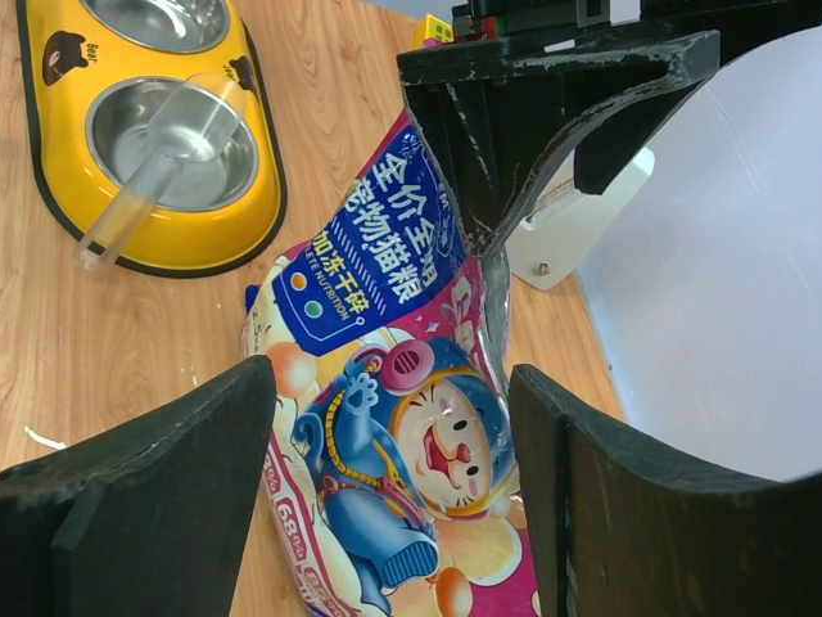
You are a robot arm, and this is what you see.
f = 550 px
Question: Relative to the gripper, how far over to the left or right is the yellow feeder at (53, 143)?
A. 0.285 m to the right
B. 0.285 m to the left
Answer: B.

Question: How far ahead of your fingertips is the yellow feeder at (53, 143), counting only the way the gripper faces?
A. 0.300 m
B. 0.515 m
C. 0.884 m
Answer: A.

